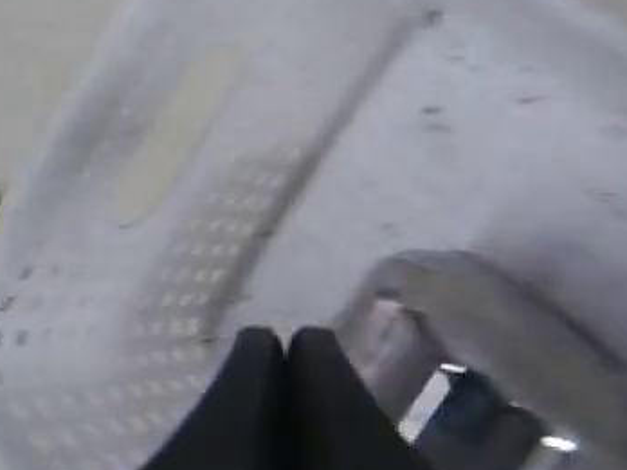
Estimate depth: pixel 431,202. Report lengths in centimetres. Somewhere near 23.8 cm.
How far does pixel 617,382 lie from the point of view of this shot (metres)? Somewhere near 0.215 m.
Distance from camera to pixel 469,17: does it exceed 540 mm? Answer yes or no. No.
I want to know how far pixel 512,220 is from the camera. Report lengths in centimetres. Estimated at 22.8 cm.
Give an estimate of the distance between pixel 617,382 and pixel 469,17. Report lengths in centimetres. About 9.8 cm, straight-line.
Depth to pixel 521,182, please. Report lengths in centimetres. It's roughly 22.7 cm from the lens.
